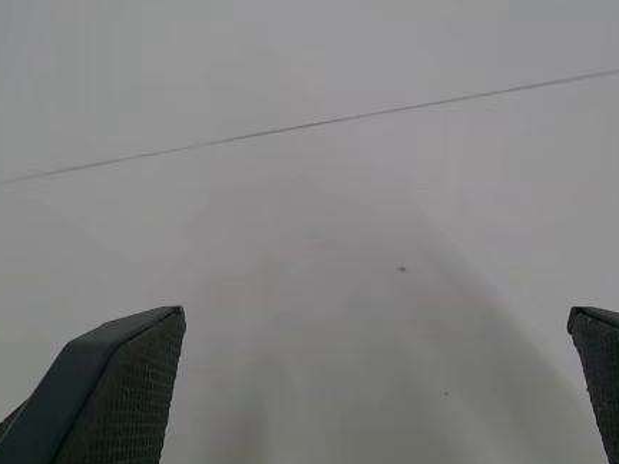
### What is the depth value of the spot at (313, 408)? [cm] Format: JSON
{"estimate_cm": 13.4}

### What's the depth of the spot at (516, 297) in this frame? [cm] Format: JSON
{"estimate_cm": 15.1}

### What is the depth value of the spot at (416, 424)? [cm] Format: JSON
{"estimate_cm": 13.0}

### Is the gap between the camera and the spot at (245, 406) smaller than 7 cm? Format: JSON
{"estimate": false}

